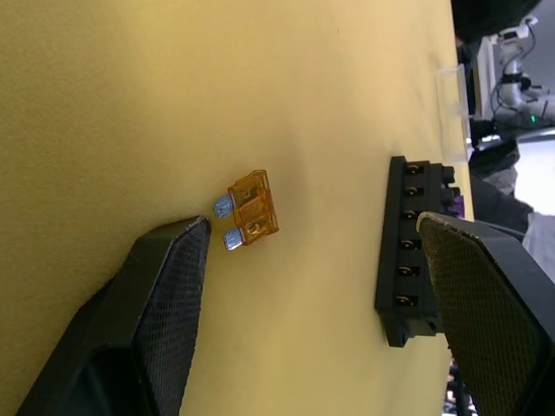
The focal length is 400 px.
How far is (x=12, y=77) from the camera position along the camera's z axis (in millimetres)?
64

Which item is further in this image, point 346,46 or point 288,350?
point 346,46

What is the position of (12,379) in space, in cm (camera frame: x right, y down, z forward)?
(-4.2, 2.7, 6.4)

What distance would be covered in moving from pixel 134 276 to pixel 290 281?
7.3cm

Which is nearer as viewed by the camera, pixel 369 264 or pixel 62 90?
pixel 62 90

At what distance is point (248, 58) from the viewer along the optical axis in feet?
0.387

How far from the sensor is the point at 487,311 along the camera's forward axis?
6.8 cm

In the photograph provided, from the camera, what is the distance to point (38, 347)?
0.067 m

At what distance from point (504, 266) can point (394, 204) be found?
165mm

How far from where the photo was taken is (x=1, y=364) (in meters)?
0.063

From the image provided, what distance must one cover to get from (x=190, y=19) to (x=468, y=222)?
0.265ft

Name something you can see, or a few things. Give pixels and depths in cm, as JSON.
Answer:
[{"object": "amber fuse", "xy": [253, 211], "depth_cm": 10.6}]

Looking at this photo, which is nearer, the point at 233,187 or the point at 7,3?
the point at 7,3

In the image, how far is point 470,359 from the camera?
0.074 meters

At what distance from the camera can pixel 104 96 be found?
0.255ft

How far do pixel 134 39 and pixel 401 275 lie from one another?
16.9 centimetres

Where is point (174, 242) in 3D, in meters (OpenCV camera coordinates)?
(-0.018, 0.006, 0.070)

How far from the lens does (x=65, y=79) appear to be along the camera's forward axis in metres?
0.071
